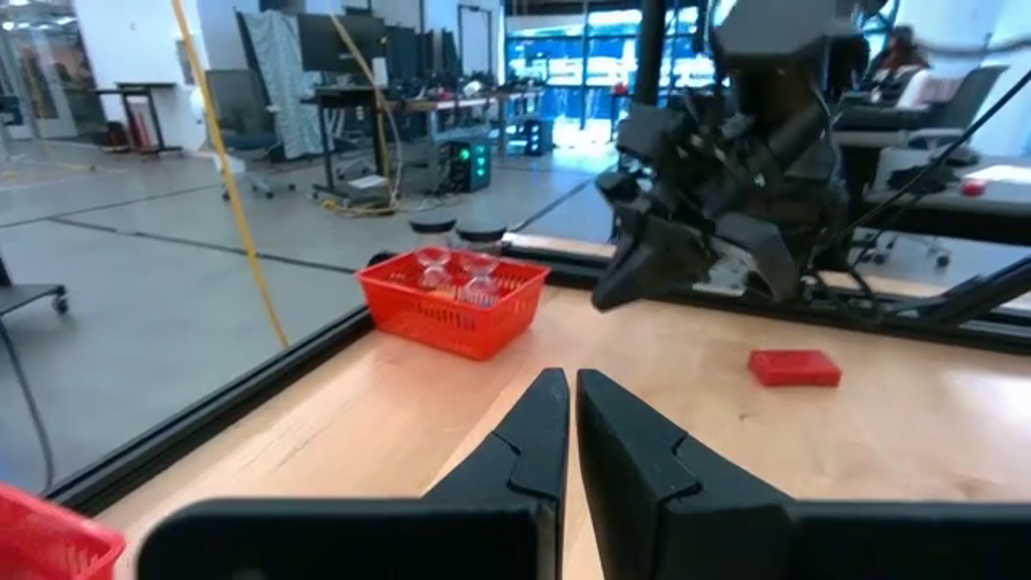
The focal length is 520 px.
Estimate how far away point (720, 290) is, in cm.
55.3
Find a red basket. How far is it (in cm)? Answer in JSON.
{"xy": [471, 329], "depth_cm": 43.9}
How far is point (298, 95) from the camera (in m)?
4.629
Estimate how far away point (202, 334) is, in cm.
226.6
